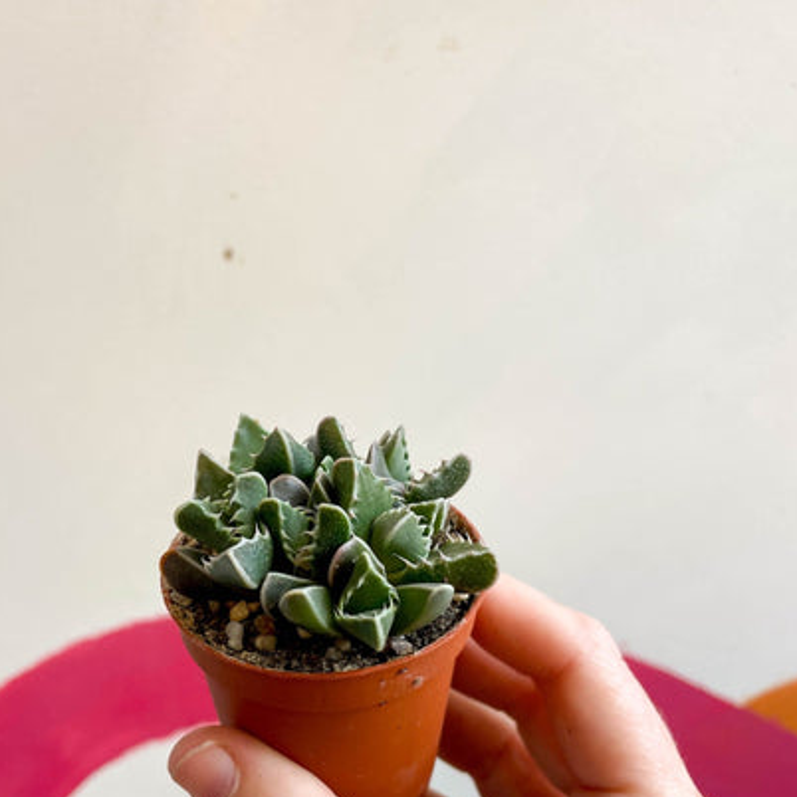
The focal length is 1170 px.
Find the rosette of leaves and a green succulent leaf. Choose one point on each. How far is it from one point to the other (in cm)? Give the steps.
Rosette of leaves: at (328, 532), depth ≈ 20.5 cm
Green succulent leaf: at (367, 603), depth ≈ 20.2 cm
Gap in the image plane ≈ 1.4 cm
Depth gap = 20.5 - 20.2 = 0.3 cm
Distance = √(gap in the image plane² + depth gap²) = √(1.4² + 0.3²) = 1.4 cm
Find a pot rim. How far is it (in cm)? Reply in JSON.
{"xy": [359, 671], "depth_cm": 20.4}
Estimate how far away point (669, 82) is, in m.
0.282
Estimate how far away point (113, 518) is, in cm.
29.2
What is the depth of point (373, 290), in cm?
29.8
